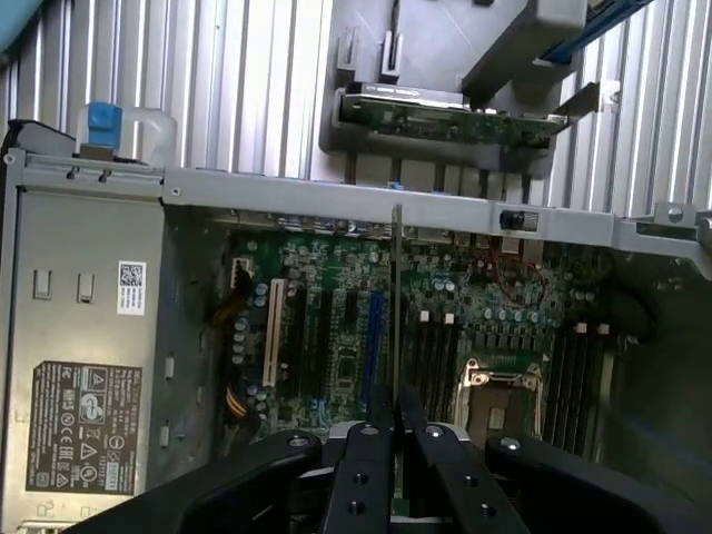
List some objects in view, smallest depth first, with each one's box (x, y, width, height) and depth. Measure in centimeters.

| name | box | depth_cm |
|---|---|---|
| blue plastic clip | [87, 102, 35, 48] | 20.7 |
| open metal computer case | [0, 1, 712, 531] | 21.6 |
| green motherboard | [226, 231, 383, 210] | 37.6 |

